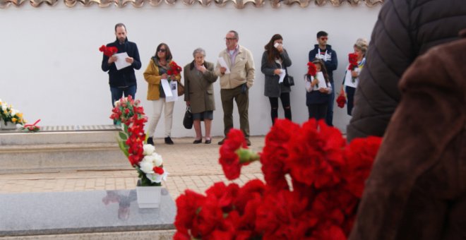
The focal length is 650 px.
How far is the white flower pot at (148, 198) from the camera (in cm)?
484.8
